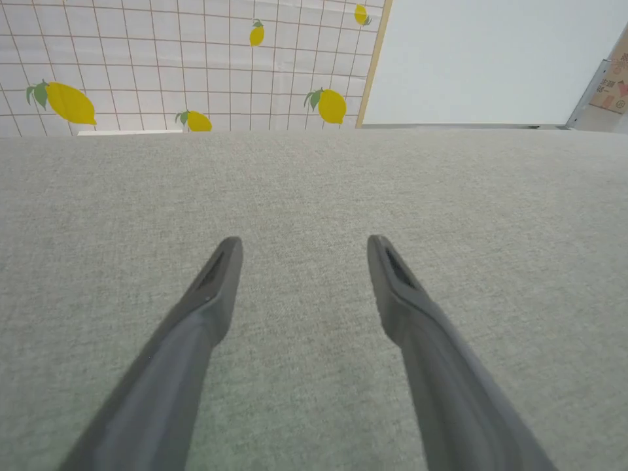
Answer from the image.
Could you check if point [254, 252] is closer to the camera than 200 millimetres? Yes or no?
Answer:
yes
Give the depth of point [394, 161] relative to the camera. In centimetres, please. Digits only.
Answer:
24.8
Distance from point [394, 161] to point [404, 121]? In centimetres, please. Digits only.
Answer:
94.3
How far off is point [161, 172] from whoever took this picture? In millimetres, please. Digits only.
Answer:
193
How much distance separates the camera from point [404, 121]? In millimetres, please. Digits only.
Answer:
1095
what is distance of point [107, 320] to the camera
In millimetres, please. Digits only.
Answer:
112
